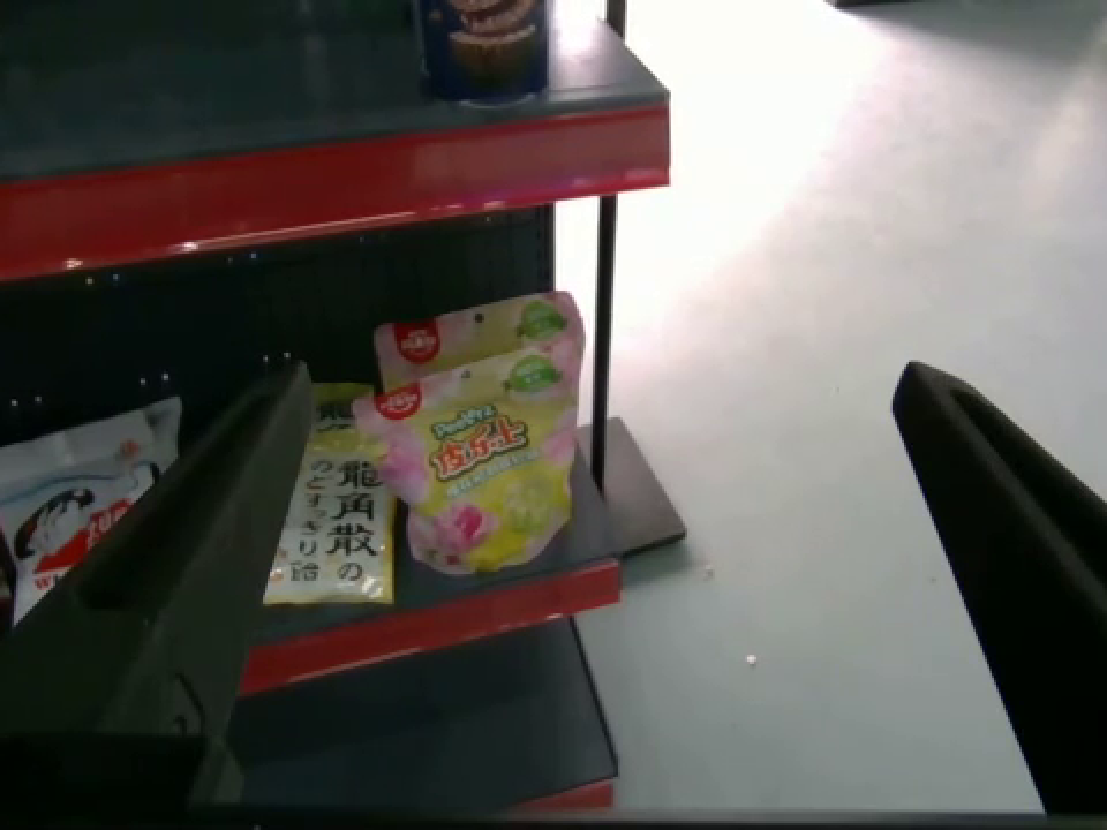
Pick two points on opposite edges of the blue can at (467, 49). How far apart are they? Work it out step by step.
True size ≈ 6.0 cm
Edge pixels: (423, 49), (547, 49)
Size in the image = 547 − 423 = 124 px
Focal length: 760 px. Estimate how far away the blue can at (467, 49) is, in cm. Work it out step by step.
Depth = focal length × true size / size in the image = 760 × 6.0 / 124 = 36.8 cm
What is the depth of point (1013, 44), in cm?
306.1
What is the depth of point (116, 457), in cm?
70.8
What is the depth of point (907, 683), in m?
1.21
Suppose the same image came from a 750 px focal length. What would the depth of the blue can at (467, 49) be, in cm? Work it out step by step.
Depth = focal length × true size / size in the image = 750 × 6.0 / 124 = 36.3 cm
